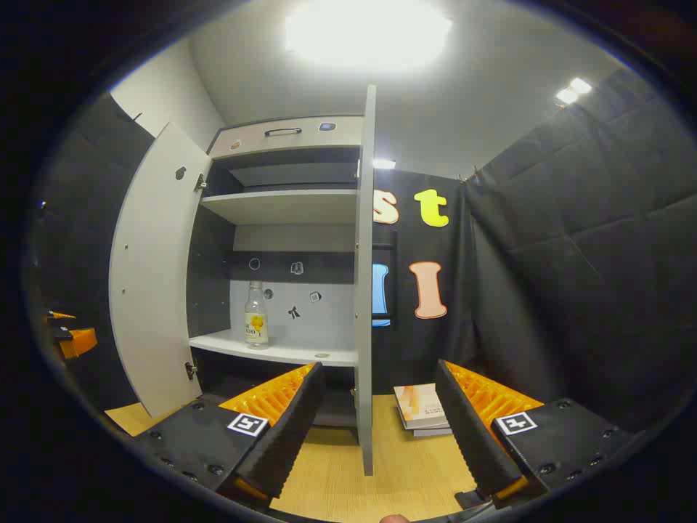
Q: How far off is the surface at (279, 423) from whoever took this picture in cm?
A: 7.1 centimeters
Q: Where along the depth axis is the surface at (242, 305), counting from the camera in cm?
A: 76.5 centimeters
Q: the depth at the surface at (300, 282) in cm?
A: 80.9 centimeters
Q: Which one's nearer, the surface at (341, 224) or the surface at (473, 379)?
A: The surface at (473, 379)
